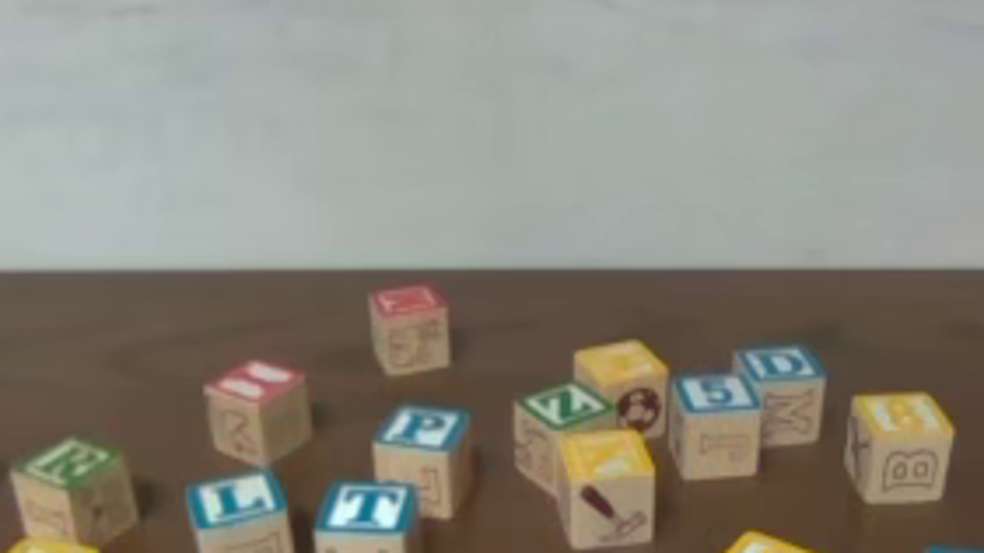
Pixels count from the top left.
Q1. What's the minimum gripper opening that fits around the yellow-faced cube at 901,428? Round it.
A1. ~4 cm

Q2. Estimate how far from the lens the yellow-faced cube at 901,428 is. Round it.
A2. ~42 cm

